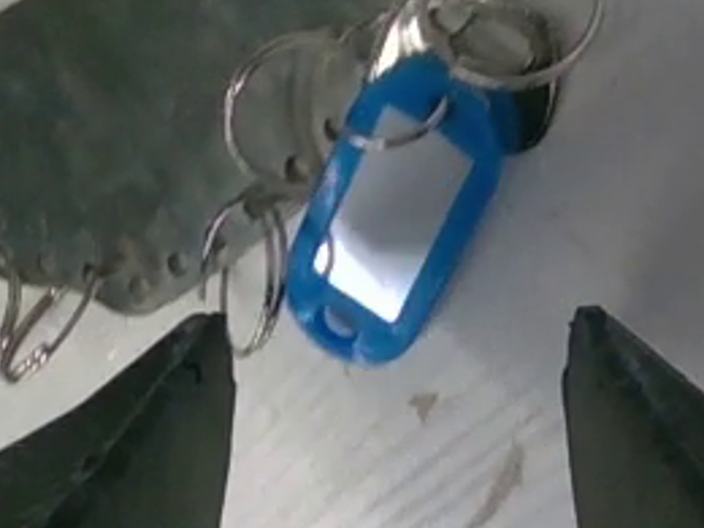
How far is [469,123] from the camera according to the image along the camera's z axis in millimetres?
152

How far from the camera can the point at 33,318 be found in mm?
210

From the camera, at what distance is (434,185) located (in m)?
0.156

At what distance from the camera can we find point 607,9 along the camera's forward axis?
144 mm

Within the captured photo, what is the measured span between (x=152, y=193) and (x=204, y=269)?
1.5 centimetres

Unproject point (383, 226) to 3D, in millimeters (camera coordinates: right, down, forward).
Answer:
(5, -5, 161)

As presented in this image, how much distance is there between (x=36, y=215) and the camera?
0.202 metres

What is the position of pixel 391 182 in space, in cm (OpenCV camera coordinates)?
(0.6, -1.1, 15.9)

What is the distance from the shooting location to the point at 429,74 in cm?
15.2

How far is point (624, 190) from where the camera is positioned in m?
0.150

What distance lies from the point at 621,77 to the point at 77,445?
8.3cm

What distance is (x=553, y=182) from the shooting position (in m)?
0.155

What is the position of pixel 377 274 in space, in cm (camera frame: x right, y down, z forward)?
(0.4, 0.1, 16.4)

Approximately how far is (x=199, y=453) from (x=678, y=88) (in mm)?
72

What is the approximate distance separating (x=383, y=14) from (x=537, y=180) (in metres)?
0.031

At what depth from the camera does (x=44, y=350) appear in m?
0.211

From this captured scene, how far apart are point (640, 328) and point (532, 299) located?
0.051ft
